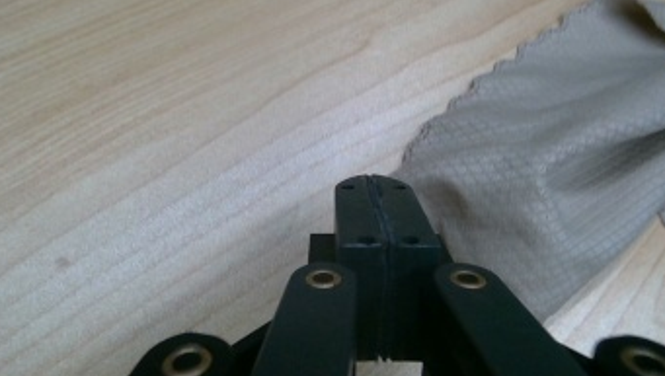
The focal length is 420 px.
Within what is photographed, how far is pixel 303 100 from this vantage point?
14.3cm

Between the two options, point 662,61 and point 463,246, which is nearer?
point 463,246

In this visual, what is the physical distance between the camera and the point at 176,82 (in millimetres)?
140

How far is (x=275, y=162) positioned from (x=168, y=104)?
0.133 feet

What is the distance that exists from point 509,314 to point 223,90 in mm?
113

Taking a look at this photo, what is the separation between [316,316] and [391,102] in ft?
0.331

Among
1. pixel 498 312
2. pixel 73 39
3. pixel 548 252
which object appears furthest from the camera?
pixel 73 39

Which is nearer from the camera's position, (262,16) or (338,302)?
(338,302)

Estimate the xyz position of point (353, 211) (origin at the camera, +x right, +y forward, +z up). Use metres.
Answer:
(0.004, 0.089, -0.005)

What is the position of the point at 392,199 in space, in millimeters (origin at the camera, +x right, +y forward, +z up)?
(13, 94, -3)

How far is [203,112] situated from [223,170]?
22 millimetres

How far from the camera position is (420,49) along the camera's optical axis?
0.158m

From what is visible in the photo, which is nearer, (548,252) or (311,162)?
(548,252)

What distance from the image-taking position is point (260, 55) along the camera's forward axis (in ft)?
0.488

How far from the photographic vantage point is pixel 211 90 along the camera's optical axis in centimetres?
14.1

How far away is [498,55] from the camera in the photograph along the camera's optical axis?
16.1 centimetres

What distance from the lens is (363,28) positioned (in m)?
0.159

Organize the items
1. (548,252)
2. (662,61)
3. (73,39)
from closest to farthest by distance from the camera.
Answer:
(548,252) → (73,39) → (662,61)

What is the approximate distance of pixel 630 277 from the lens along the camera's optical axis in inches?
5.18

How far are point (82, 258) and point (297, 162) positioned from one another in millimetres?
67

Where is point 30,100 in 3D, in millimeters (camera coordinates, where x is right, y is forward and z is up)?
(-96, 132, 28)

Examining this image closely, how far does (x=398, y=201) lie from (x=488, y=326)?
3.8cm

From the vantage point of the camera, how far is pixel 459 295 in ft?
0.219
